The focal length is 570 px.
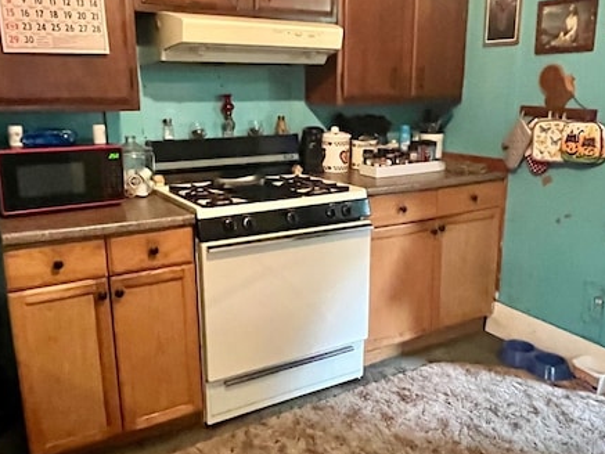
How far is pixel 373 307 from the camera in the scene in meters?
2.77

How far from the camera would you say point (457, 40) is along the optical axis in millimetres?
3142

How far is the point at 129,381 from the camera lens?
2170mm

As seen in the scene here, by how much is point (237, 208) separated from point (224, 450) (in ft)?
3.14

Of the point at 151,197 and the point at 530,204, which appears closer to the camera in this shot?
the point at 151,197

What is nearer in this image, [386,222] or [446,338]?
[386,222]

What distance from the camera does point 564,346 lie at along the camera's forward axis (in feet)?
9.54

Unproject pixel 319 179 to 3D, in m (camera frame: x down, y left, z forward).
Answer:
(-0.23, -0.08, 2.77)

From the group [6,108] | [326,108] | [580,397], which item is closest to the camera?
[6,108]

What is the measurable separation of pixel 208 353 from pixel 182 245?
456mm

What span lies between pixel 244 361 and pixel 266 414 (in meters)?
0.31

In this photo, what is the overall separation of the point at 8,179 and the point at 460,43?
7.83 ft

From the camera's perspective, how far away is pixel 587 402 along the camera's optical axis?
257 cm

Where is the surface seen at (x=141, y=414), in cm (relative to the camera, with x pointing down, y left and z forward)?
(73, 62, 223)

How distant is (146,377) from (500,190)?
81.5 inches

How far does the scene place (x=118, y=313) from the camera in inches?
82.3

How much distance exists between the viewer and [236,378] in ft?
7.90

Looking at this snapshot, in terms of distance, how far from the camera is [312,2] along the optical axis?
263 centimetres

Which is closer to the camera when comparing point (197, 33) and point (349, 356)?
point (197, 33)

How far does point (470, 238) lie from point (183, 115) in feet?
5.31

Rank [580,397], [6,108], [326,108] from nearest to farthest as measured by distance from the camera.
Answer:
[6,108] < [580,397] < [326,108]

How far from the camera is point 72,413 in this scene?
2091mm

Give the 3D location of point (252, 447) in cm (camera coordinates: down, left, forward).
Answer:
(88, 20, 227)
